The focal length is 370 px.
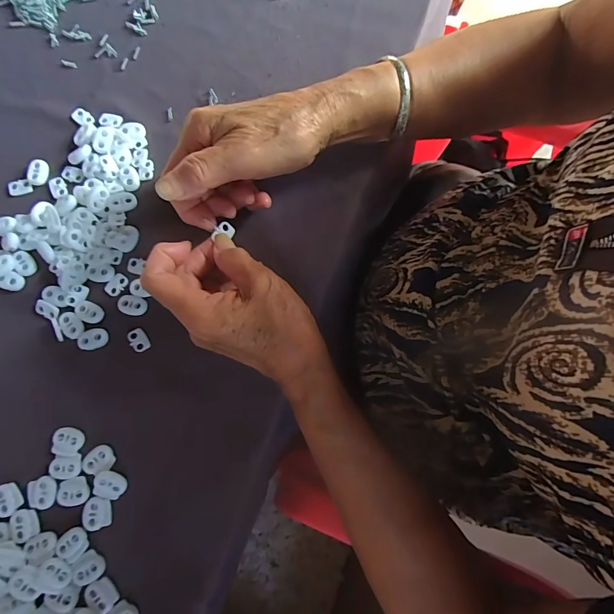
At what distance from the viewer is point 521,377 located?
0.197 metres

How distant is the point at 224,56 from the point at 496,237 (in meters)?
0.293

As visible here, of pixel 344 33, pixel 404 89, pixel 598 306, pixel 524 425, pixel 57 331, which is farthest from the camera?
pixel 344 33

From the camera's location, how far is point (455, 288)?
0.268 meters

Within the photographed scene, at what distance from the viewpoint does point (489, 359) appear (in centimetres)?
23.0

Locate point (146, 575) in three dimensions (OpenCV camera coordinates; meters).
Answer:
(-0.116, 0.194, 0.270)

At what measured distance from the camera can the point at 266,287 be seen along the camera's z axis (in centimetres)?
23.9

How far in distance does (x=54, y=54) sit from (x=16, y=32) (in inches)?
1.84

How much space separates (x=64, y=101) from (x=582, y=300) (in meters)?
0.423

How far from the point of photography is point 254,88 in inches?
13.44

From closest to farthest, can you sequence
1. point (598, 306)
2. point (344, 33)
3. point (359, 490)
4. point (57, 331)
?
1. point (598, 306)
2. point (359, 490)
3. point (57, 331)
4. point (344, 33)

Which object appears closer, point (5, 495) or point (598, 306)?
point (598, 306)

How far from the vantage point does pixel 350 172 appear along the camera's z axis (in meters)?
0.319

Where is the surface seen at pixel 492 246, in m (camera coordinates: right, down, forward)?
(0.124, -0.040, 0.250)

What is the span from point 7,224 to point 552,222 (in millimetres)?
396

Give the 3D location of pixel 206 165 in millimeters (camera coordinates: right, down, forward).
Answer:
(-61, -86, 228)

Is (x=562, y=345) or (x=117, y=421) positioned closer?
(x=562, y=345)

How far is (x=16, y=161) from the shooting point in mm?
326

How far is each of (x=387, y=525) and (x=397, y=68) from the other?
0.306m

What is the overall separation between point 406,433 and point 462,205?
0.197 m

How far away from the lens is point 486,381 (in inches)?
9.03

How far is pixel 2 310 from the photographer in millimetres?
301

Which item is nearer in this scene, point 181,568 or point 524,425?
point 524,425
